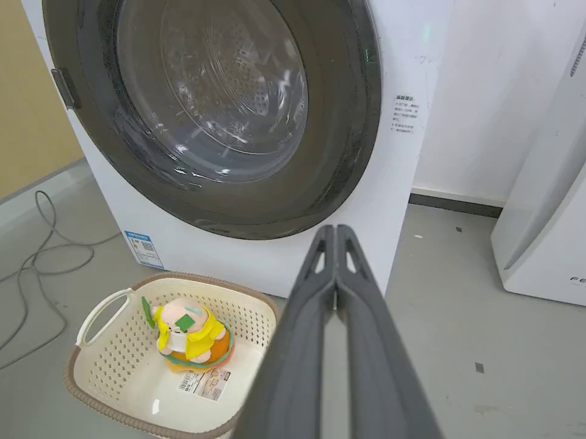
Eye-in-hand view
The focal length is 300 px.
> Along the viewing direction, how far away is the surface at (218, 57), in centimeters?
Estimated at 44.3 cm.
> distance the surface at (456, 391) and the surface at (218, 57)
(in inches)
I get 27.8 in.
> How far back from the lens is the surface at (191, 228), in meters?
I'd estimate 0.639 m.
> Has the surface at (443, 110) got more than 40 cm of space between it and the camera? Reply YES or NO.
YES
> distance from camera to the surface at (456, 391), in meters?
0.532 m, roughly.
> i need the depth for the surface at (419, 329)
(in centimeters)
63.7 cm.
